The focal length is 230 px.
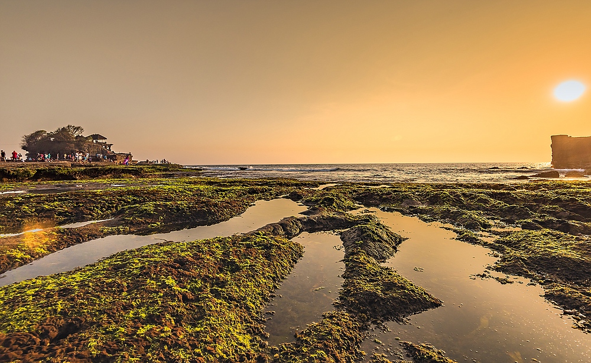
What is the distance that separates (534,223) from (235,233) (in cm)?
1368

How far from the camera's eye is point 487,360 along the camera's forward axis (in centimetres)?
351

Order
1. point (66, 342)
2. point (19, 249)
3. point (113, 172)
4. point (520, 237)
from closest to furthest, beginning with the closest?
1. point (66, 342)
2. point (19, 249)
3. point (520, 237)
4. point (113, 172)

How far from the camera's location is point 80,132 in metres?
75.2

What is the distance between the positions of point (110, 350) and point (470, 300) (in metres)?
6.71

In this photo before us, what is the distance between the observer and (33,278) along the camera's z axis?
513cm

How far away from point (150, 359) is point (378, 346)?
11.3ft

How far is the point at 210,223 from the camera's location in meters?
11.1

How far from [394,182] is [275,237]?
2770 centimetres

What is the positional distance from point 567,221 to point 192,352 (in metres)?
15.5

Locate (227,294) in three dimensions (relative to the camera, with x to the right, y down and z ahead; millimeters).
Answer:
(-1432, 2383, 4895)

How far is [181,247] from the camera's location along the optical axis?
691 centimetres

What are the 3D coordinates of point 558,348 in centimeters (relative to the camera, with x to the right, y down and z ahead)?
(428, 272, 377)

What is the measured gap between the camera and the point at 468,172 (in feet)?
211

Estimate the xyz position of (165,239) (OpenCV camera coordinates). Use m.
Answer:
(-4.79, 2.15, 8.55)

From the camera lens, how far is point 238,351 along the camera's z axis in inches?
140

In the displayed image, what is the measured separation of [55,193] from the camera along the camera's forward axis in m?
14.6

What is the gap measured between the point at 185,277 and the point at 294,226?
553 cm

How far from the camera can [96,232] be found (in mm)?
8727

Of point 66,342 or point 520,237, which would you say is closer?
point 66,342

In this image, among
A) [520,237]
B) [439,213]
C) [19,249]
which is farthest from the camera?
[439,213]

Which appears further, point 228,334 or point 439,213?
point 439,213

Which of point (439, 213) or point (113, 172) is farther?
point (113, 172)
